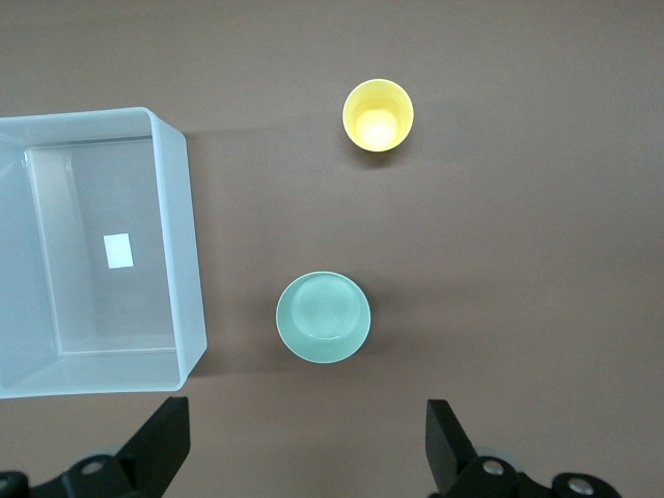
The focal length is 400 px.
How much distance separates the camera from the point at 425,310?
546mm

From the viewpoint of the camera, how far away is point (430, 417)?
0.476 ft

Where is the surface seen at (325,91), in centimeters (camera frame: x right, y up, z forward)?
(-1.3, 20.7, 51.3)

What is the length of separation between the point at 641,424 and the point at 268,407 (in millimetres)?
523

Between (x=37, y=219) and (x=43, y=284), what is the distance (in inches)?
3.60

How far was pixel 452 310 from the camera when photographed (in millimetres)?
544

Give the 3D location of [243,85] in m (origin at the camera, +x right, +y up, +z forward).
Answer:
(-0.119, 0.217, 0.516)

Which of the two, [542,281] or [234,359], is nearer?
[542,281]

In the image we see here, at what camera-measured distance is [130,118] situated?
45.0cm

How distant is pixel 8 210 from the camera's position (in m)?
0.514

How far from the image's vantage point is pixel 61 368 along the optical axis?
0.539 meters

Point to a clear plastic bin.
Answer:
(177, 239)

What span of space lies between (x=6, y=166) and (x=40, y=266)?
137 mm

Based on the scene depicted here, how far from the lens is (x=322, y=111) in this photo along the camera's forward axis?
517mm

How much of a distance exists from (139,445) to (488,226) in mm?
494

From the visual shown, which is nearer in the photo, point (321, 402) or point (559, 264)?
point (559, 264)

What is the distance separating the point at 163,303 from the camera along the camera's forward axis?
561 mm
